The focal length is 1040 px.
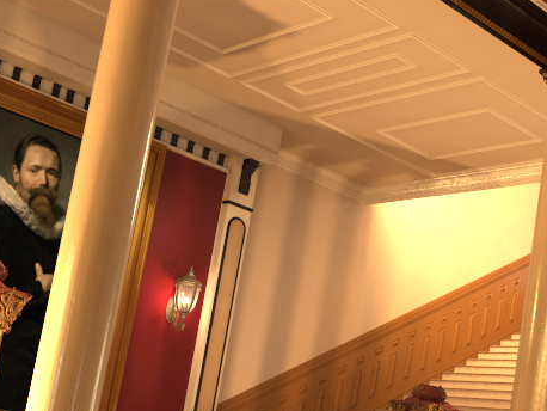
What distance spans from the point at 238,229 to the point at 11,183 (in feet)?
9.40

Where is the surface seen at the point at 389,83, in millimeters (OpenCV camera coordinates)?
(1145, -1194, 10504)

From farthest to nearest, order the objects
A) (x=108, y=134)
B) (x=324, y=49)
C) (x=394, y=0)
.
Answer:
1. (x=324, y=49)
2. (x=394, y=0)
3. (x=108, y=134)

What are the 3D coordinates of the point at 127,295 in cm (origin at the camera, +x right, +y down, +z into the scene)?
(-153, 96, 1098)

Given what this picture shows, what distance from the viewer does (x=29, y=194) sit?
408 inches

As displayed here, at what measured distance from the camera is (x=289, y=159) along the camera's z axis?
13120mm

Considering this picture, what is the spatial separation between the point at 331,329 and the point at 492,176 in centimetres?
280

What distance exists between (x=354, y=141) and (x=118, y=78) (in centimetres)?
719

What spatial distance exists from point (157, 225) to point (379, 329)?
405cm

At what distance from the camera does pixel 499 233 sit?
52.5ft

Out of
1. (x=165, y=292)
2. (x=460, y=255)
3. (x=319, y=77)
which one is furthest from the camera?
(x=460, y=255)

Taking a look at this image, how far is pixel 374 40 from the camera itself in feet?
31.6

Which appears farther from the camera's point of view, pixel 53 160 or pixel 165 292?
pixel 165 292

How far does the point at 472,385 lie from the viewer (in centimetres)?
1404

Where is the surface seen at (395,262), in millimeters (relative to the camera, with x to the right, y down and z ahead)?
(1712, 794, 14345)

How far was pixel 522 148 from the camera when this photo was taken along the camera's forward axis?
11680 mm

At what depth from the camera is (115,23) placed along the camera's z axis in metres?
5.44

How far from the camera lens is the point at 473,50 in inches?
375

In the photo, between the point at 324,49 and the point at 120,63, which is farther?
the point at 324,49

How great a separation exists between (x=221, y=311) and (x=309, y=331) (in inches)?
70.7

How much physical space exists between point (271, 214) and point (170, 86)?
2426 millimetres

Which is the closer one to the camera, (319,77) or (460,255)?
(319,77)

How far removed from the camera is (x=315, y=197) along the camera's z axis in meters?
13.4
